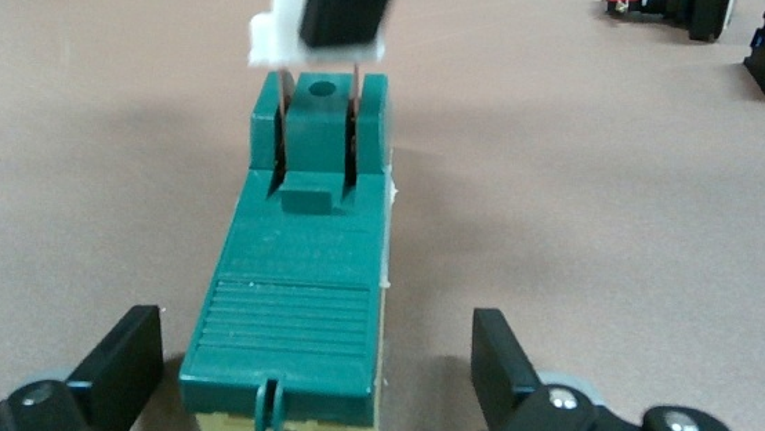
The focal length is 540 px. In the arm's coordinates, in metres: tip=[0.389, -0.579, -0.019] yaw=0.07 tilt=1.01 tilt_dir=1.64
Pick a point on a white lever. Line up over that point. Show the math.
White lever: pixel (293, 33)
Going straight down, the gripper lands at: (315, 340)
Gap right in the picture: about -0.004 m
Gap up in the picture: about 0.047 m
Picture right, in the arm's axes = (cos(yaw), sin(yaw)) = (cos(0.07), sin(0.07)) = (0.998, 0.070)
Picture up, in the arm's axes = (-sin(yaw), cos(yaw)) = (-0.070, 0.998)
Move = gap right * picture right + gap up * picture up = -0.004 * (0.998, 0.070) + 0.047 * (-0.070, 0.998) = (-0.007, 0.047) m
Target = tip + move = (0.389, -0.579) + (-0.007, 0.047) = (0.382, -0.532) m
Distance to move = sqrt((-0.007)^2 + 0.047^2) = 0.048 m
Already lined up (within 0.02 m)? 0.048 >= 0.02, so no
